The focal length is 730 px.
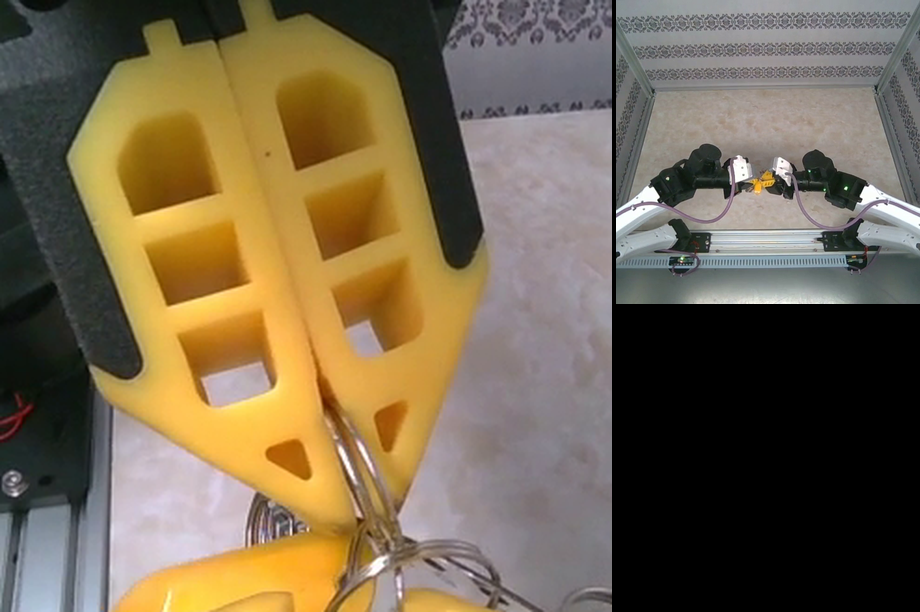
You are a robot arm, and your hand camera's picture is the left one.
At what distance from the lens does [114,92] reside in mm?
85

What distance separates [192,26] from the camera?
0.087m

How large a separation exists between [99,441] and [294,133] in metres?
0.354

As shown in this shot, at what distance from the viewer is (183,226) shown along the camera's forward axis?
0.087 meters

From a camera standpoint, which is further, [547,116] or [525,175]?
[547,116]

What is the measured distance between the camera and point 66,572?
360 millimetres

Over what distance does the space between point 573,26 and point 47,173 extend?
723mm

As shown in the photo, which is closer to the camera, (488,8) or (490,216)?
(490,216)

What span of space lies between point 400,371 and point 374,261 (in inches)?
0.57

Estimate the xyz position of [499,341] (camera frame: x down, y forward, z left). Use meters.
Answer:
(0.023, 0.467, -0.125)

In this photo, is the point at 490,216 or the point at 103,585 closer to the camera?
the point at 103,585

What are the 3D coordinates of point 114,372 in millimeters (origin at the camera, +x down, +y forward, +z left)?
(8, 89, 23)

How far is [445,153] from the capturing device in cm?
9.5

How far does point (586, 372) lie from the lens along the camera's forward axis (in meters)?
0.445

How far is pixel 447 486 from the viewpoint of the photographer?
389 mm

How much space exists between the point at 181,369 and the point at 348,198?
0.099 feet

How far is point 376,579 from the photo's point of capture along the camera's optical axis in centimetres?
9.1

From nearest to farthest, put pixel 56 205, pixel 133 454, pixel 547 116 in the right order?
1. pixel 56 205
2. pixel 133 454
3. pixel 547 116

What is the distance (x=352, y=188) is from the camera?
0.304 ft

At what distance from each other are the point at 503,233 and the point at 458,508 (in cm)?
24.4

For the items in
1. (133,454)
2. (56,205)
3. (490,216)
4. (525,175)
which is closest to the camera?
(56,205)

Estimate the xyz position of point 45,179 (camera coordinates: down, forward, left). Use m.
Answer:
(-0.014, 0.085, 0.029)

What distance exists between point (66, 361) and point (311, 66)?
14.40 inches
